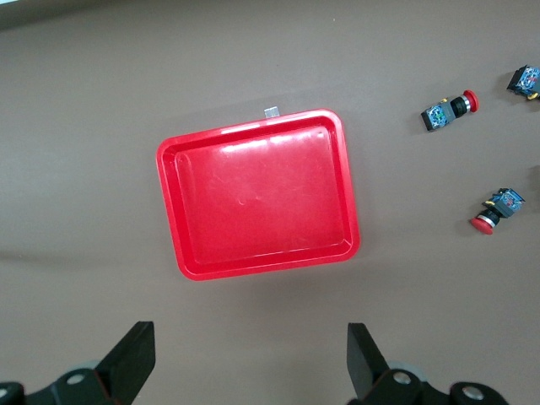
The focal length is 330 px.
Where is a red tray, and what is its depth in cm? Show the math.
Pixel: (259, 196)
Edge pixels: (168, 214), (350, 181)
Size in pixels = √((350 - 168)² + (214 - 181)²) = 185 px
Physical size ≈ 32.9 cm
Distance from the camera = focal length · physical size / size in pixels = 330 · 32.9 / 185 = 58.7 cm
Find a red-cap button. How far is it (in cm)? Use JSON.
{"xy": [478, 224], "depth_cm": 54.7}
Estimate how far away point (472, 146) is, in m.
0.551
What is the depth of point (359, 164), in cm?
57.3
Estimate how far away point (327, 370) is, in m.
0.625
